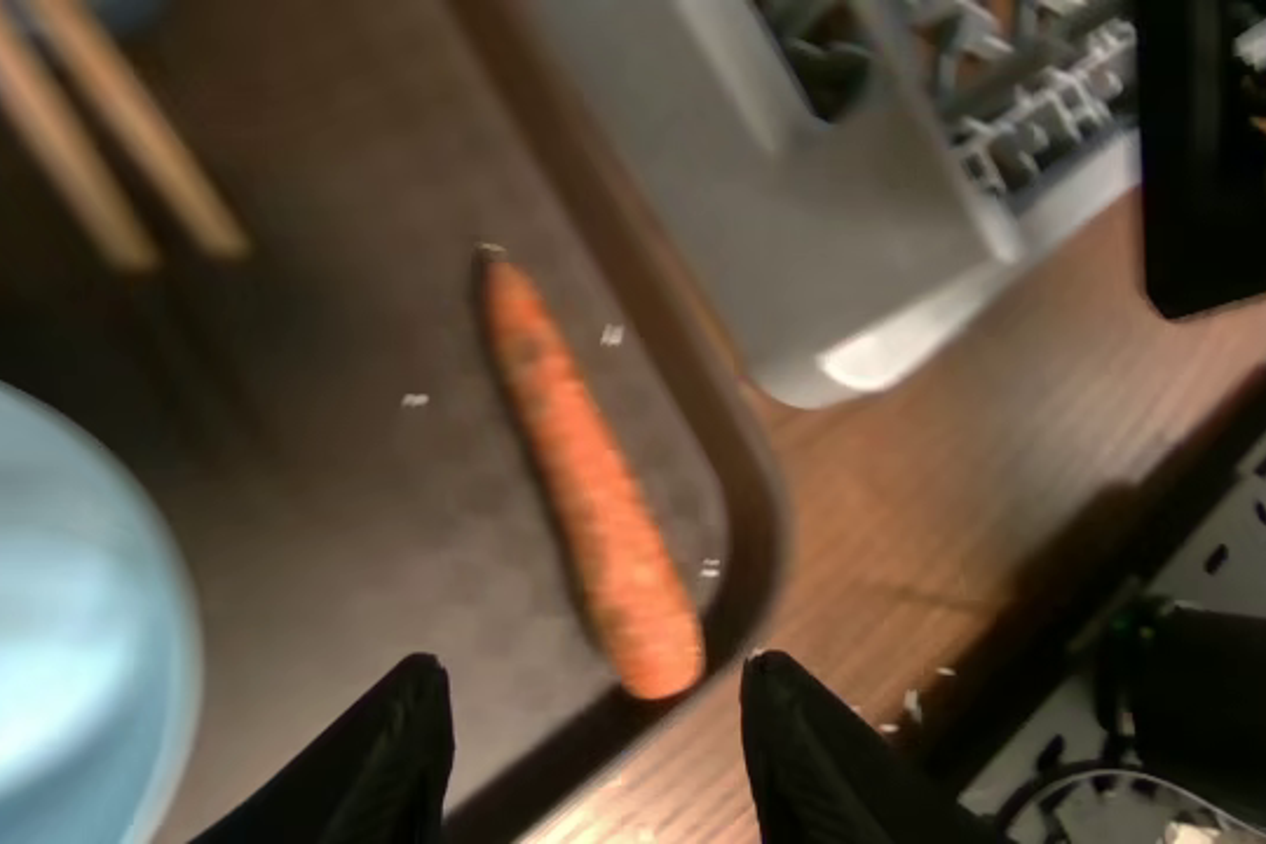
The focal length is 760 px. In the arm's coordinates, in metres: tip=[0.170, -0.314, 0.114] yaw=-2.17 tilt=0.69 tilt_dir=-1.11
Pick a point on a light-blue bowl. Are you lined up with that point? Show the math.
Light-blue bowl: pixel (17, 664)
Spot straight below the gripper: (417, 602)
Error right in the picture ≈ -0.089 m
Error up in the picture ≈ -0.011 m
Picture right, in the arm's axes = (cos(yaw), sin(yaw)) = (cos(-2.17), sin(-2.17)) = (-0.564, -0.826)
Picture up, in the arm's axes = (-sin(yaw), cos(yaw)) = (0.826, -0.564)
Move = error right × picture right + error up × picture up = -0.089 × (-0.564, -0.826) + (-0.011) × (0.826, -0.564) = (0.041, 0.080) m
Goal = tip + move = (0.170, -0.314) + (0.041, 0.080) = (0.211, -0.234) m
Distance to move = √(0.041² + 0.080²) = 0.090 m
Lined up (within 0.02 m)? 0.090 ≥ 0.02, so no
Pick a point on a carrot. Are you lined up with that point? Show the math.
Carrot: pixel (638, 601)
Spot straight below the gripper: (417, 602)
Error right in the picture ≈ 0.054 m
Error up in the picture ≈ 0.001 m
Picture right, in the arm's axes = (cos(yaw), sin(yaw)) = (cos(-2.17), sin(-2.17)) = (-0.564, -0.826)
Picture up, in the arm's axes = (-sin(yaw), cos(yaw)) = (0.826, -0.564)
Move = error right × picture right + error up × picture up = 0.054 × (-0.564, -0.826) + 0.001 × (0.826, -0.564) = (-0.030, -0.045) m
Goal = tip + move = (0.170, -0.314) + (-0.030, -0.045) = (0.140, -0.359) m
Distance to move = √((-0.030)² + (-0.045)²) = 0.054 m
Lined up (within 0.02 m)? 0.054 ≥ 0.02, so no
